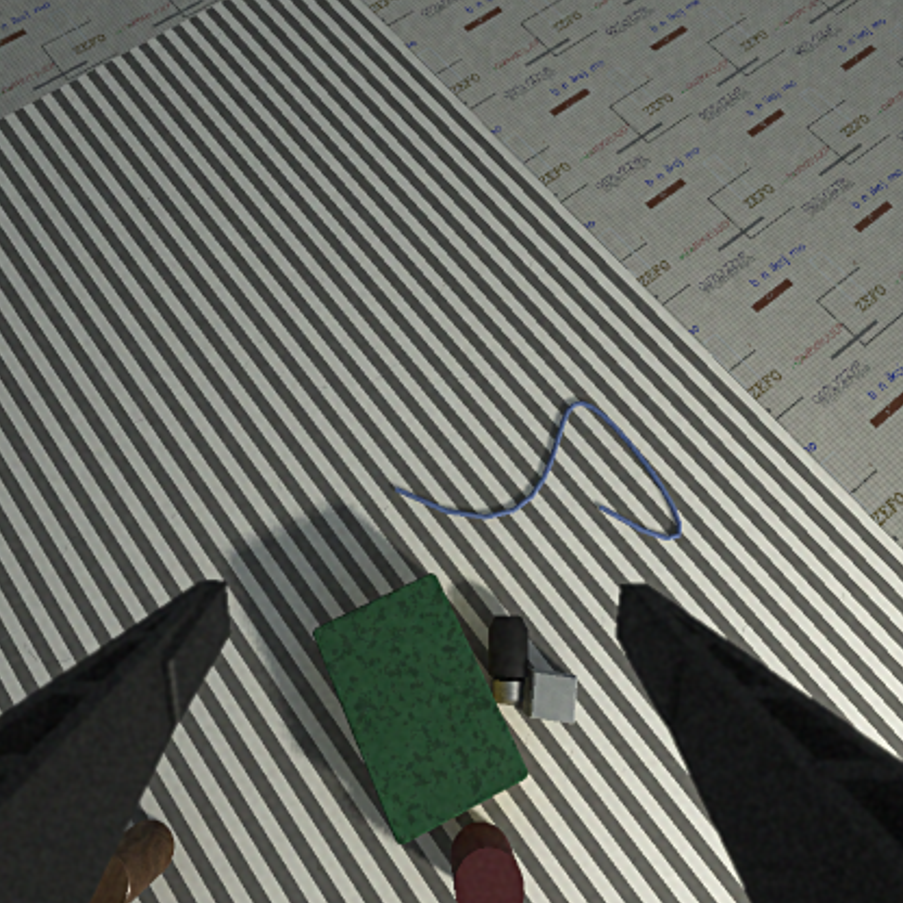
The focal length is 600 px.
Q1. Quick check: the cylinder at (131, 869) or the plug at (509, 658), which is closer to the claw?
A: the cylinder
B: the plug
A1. B

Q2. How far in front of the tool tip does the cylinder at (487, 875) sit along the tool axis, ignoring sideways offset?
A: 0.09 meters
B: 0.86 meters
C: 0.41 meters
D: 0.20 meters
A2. A

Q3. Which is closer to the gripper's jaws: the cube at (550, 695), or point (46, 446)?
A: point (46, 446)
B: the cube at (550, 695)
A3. B

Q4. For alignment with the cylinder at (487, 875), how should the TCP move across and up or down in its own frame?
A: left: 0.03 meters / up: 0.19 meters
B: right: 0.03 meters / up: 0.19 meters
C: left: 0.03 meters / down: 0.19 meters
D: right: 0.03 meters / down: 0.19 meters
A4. D

